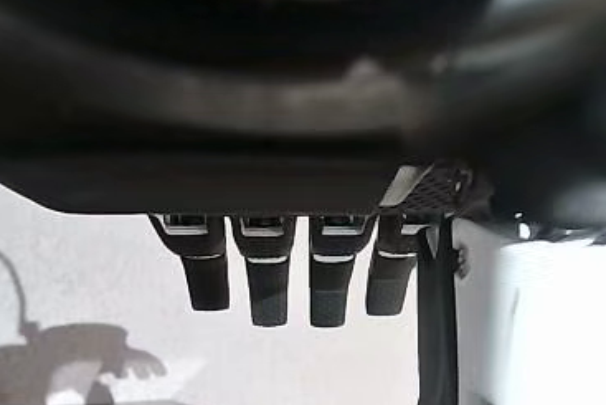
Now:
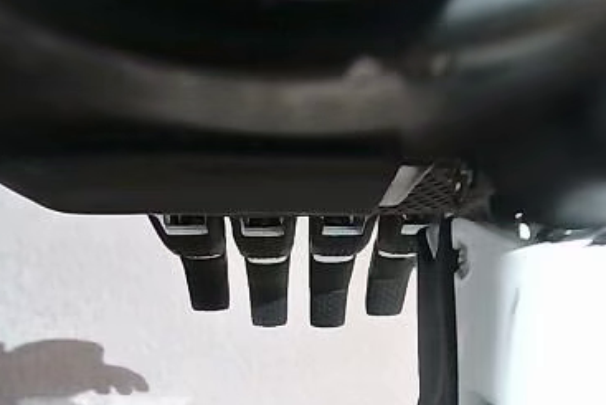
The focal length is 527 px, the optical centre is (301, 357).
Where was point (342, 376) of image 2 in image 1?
[356, 339]
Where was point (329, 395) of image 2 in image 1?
[342, 358]
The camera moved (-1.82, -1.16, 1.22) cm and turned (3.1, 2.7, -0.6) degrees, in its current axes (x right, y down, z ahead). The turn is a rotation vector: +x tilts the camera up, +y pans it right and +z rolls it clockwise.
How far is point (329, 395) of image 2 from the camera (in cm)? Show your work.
In image 1: (342, 358)
Lens distortion: small
Without the rotation = (342, 358) rotated by (-3.1, -2.7, 0.6) degrees = (317, 387)
Disparity in x = 317 − 329 = -12 px
Pixels from centre = 317 − 301 = 16 px
Depth = (focal length × move right − pixels from centre × move ahead) ÷ disparity = (527 × (-1.82) − 16 × 1.22) ÷ (-12) = (-959.14 − 19.52) ÷ (-12) = -978.66 ÷ (-12) = 81.6 cm
